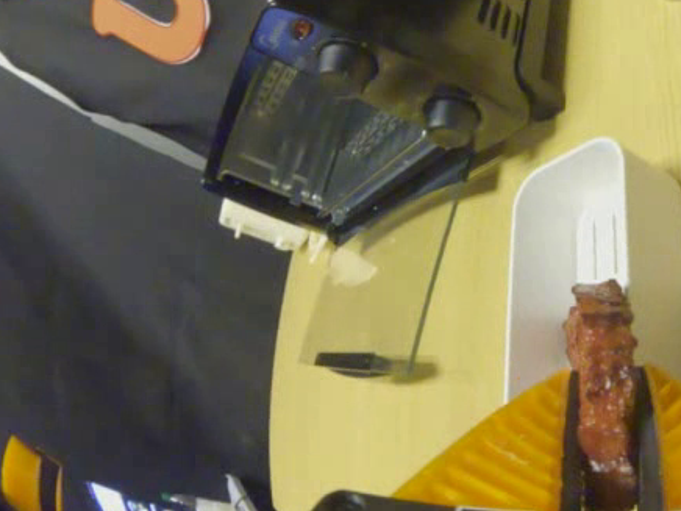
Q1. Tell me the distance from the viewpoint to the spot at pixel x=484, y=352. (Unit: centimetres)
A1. About 28.5 cm from the camera.

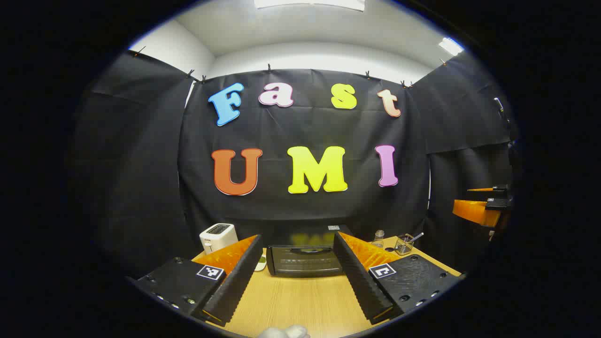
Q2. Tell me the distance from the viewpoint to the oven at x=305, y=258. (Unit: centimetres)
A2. About 42.0 cm from the camera.

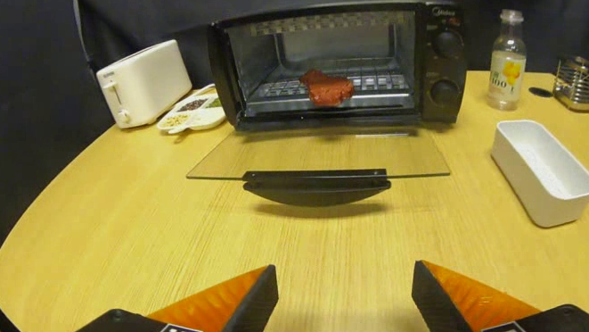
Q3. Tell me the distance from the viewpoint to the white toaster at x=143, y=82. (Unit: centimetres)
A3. About 50.1 cm from the camera.

